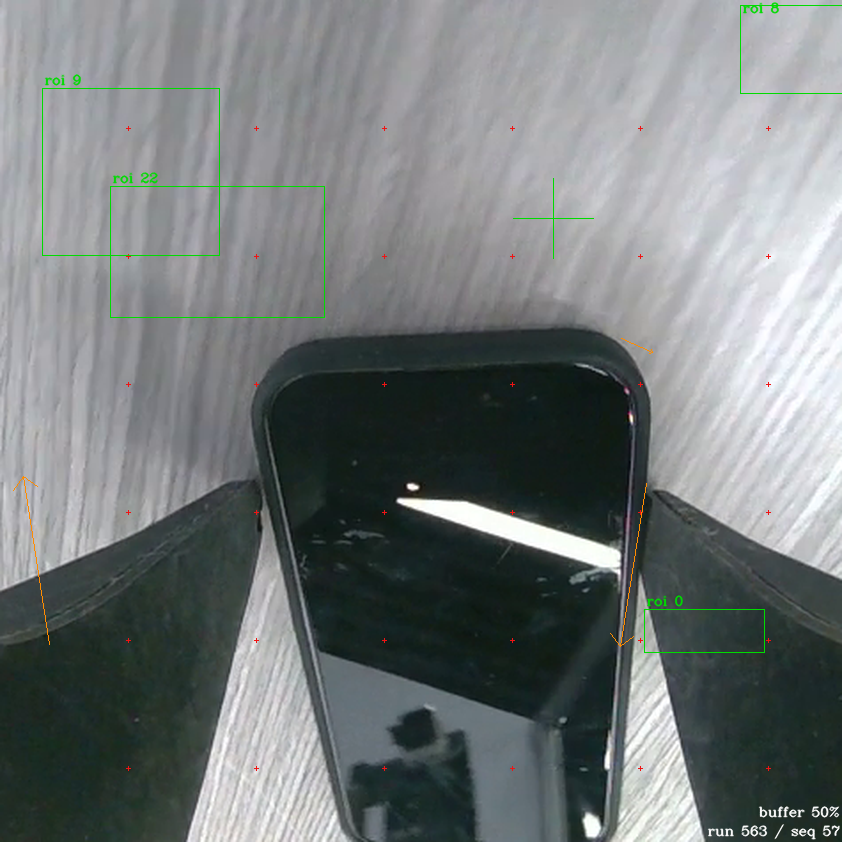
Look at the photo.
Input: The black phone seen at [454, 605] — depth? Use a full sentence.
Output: The distance between the lens and the black phone seen at [454, 605] is 15.1 cm.
